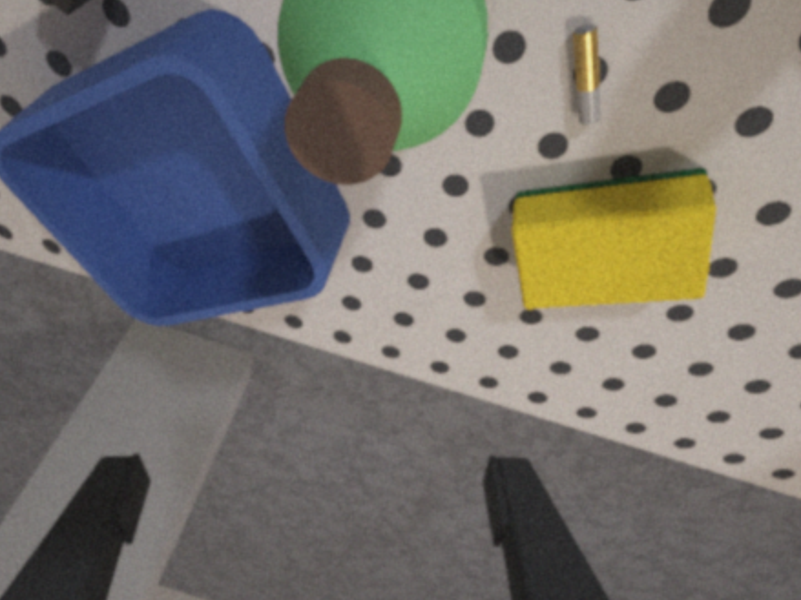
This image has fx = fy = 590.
L/R offset to the sponge @ (615, 239) from the tips? Answer in inches. Use a full sentence.
To be in line with the sponge @ (615, 239), the fingertips should slide 5.6 inches to the right.
L/R offset to the bin @ (177, 175) from the tips? Answer in inches. Use a full sentence.
To be in line with the bin @ (177, 175), the fingertips should slide 4.3 inches to the left.
L/R offset to the battery @ (586, 73) from the tips? Answer in inches. Use a full sentence.
To be in line with the battery @ (586, 73), the fingertips should slide 4.5 inches to the right.
L/R offset to the bottle @ (387, 33) from the tips? Answer in inches. Use a full sentence.
To be in line with the bottle @ (387, 33), the fingertips should slide 0.7 inches to the right.
